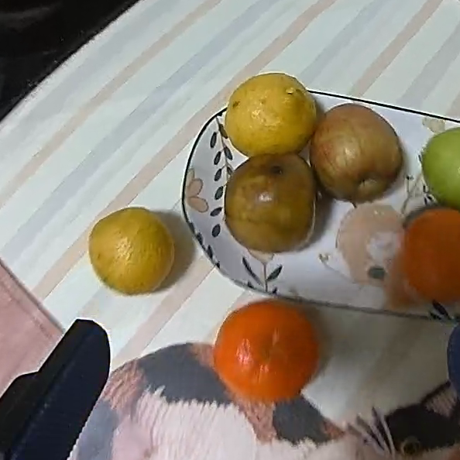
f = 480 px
**Question:** Would the reddish-brown apple get closer to the centre if the camera's view shifted left?
**Answer:** no

**Question:** If this photo were turned upside down, would the reddish-brown apple show up to the left or right of the dark brownish fruit at [271, 200]?
**Answer:** left

